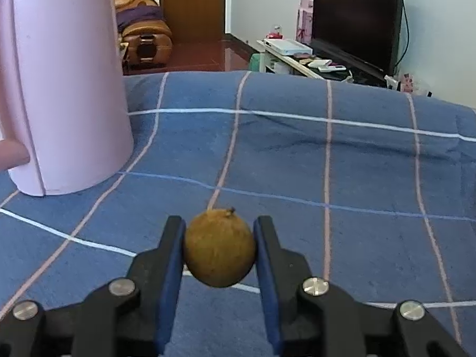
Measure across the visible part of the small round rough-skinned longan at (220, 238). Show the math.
Physical span ≈ 2.9 cm
Opposite edges: (220, 208), (220, 288)
Apparent span = 288 - 208 = 80 px
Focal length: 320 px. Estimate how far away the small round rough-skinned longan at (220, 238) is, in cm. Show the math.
Depth = focal length * physical span / apparent span = 320 * 2.9 / 80 = 11.6 cm
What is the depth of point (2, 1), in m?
0.173
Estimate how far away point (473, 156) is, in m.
0.252
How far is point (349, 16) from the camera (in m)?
1.597
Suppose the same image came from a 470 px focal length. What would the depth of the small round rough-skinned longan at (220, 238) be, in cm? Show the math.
Depth = focal length * physical span / apparent span = 470 * 2.9 / 80 = 17.0 cm
